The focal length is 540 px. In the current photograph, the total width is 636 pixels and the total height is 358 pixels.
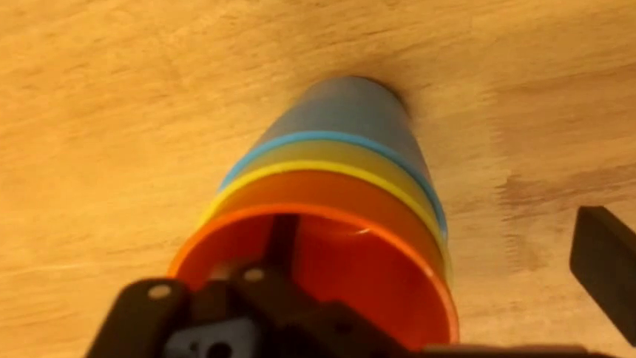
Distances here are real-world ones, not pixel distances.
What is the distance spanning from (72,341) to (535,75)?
0.309 m

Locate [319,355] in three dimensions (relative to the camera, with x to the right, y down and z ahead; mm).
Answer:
(0, 28, 88)

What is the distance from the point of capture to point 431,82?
233 mm

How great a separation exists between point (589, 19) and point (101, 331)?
0.205m

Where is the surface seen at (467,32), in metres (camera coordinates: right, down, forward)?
(0.061, -0.060, 0.220)

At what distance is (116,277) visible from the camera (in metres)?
0.315

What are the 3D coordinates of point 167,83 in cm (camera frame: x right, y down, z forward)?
(-6.9, -4.4, 25.0)

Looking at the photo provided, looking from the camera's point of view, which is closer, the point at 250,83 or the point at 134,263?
the point at 250,83

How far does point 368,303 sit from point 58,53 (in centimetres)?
17.9

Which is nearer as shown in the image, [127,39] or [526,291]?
[127,39]

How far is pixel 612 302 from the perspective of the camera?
140 millimetres

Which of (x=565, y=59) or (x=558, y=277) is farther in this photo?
(x=558, y=277)

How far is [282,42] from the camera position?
9.17 inches

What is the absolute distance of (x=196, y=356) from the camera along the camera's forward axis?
114 millimetres

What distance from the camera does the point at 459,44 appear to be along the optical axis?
22.3 centimetres

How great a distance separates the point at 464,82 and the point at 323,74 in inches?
2.41

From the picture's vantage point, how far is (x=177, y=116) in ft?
0.846

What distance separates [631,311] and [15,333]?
1.151ft

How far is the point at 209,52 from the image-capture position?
0.787 ft

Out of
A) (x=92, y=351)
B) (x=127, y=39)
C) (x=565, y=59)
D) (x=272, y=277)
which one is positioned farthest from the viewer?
(x=127, y=39)

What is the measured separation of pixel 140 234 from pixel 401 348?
236mm

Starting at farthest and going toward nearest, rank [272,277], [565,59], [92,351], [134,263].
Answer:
[134,263] > [565,59] > [272,277] > [92,351]

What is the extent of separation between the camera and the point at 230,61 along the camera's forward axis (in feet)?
0.789
